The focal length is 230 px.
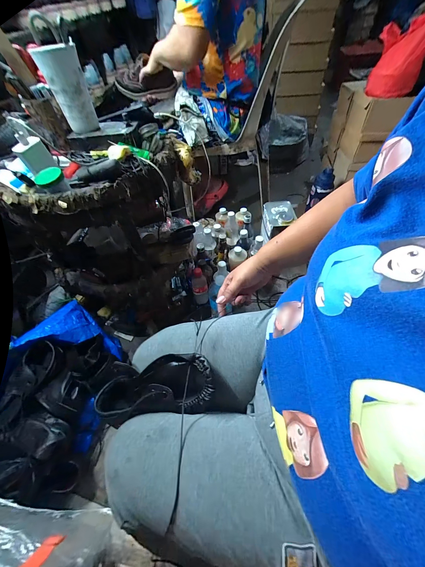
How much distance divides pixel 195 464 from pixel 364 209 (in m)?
0.31

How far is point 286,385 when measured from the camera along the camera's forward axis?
0.702ft

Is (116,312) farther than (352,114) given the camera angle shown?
No

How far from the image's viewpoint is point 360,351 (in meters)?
0.14

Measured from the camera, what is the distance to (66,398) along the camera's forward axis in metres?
0.58

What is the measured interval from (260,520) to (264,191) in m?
1.36

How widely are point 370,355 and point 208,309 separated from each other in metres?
0.76

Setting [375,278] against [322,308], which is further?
[322,308]

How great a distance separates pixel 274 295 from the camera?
91.5 cm

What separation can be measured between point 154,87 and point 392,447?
1.24 meters

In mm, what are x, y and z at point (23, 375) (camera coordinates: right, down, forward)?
(-495, 242, 595)

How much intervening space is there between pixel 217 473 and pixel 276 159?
5.204 feet

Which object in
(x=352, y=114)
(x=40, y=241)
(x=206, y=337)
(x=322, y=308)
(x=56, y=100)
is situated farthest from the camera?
(x=352, y=114)

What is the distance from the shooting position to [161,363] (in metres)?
0.34

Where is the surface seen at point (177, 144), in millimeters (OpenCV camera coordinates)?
(-85, -336, 548)

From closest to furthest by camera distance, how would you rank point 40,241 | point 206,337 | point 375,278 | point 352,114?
point 375,278, point 206,337, point 40,241, point 352,114

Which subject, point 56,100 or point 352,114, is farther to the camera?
point 352,114

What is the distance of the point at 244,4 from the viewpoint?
0.66m

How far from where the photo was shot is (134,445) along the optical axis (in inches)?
11.03

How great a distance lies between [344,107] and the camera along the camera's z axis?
0.97 metres

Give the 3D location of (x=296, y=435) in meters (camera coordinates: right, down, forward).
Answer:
(0.070, 0.127, 0.190)

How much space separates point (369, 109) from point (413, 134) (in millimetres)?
912

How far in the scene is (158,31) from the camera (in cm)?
131.5
